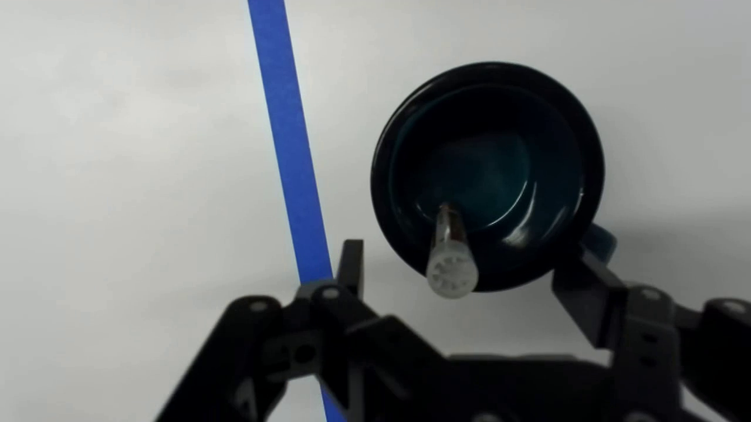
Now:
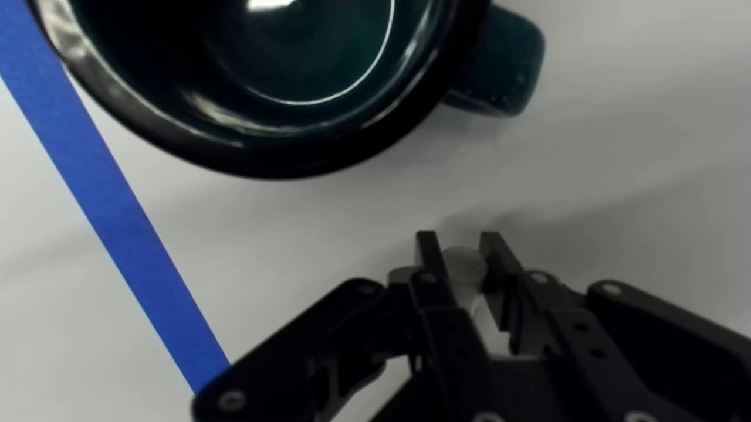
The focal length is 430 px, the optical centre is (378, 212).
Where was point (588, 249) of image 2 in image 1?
hidden
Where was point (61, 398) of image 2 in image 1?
hidden
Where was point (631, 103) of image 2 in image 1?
[680, 272]
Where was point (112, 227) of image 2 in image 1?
[309, 274]
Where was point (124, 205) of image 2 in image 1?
[320, 262]
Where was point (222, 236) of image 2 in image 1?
[374, 296]
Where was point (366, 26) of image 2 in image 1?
[504, 190]
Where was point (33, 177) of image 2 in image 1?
[274, 234]
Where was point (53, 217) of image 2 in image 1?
[277, 260]
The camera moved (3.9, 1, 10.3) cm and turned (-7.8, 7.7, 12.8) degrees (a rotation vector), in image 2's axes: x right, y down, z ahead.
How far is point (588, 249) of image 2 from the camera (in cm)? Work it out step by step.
Match in image 1: hidden, so can't triangulate
Depth by eye ≈ 22.2 cm
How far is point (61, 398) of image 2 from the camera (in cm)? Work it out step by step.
Match in image 1: hidden, so can't triangulate
Depth by eye ≈ 21.8 cm
